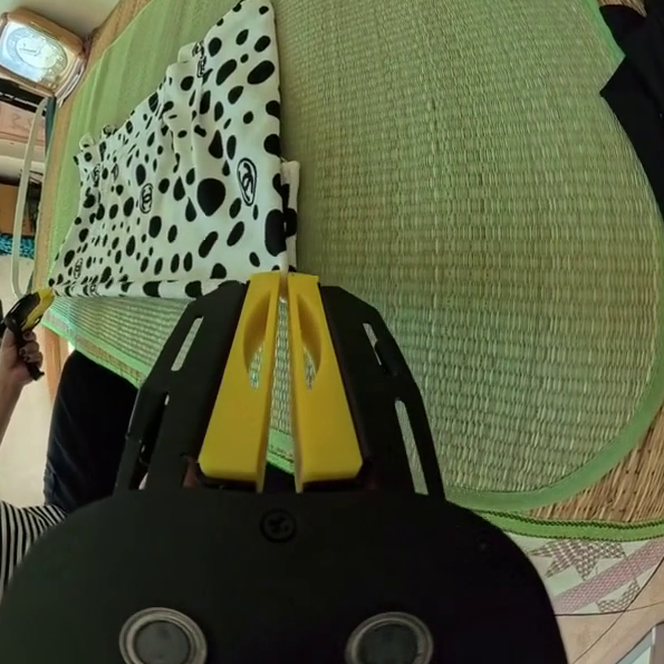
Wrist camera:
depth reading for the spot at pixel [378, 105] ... 168 mm
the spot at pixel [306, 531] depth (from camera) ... 49 mm
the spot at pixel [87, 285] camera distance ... 376 mm
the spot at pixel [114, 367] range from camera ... 383 mm
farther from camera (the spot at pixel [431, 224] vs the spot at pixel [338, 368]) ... the spot at pixel [431, 224]
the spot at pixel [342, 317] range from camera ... 100 mm
